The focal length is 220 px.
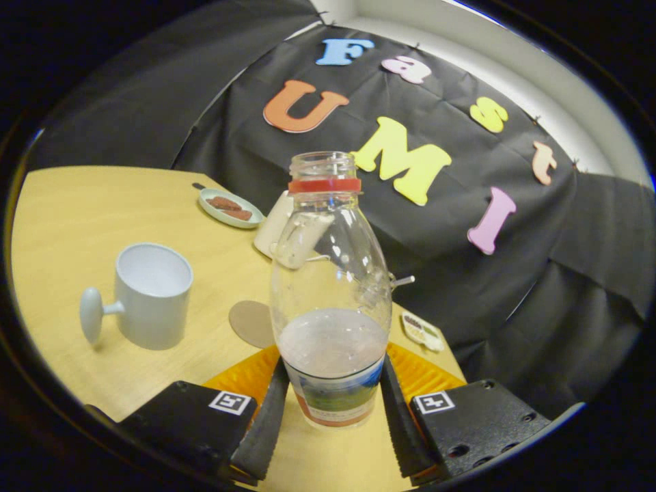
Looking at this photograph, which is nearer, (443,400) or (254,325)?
(443,400)

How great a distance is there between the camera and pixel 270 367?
0.342ft

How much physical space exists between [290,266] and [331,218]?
0.028 meters

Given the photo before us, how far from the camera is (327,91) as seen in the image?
2.398 feet

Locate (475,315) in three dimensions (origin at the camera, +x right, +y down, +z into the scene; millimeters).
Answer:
(626, 332, 760)

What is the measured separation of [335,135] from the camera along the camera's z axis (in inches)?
29.37

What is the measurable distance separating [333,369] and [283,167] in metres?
0.806

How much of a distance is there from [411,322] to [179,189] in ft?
2.762

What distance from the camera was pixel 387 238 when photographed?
0.764 meters

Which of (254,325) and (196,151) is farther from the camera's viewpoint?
(196,151)

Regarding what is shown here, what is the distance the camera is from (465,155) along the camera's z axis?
2.319 feet

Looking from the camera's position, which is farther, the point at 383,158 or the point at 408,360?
the point at 383,158

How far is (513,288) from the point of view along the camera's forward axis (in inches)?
28.36

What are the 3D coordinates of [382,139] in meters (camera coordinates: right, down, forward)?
(0.199, -0.458, 0.733)

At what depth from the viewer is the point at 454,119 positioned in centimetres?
69.3

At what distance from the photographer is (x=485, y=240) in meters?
0.721

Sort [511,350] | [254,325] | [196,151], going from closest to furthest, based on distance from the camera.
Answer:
[254,325]
[511,350]
[196,151]

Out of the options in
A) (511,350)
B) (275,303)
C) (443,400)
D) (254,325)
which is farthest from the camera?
(511,350)

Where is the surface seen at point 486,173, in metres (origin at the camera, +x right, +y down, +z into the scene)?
(0.640, -0.347, 0.702)

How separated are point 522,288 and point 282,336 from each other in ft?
3.629

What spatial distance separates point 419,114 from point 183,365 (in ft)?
3.526

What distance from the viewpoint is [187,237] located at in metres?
0.395

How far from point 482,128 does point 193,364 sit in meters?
1.228
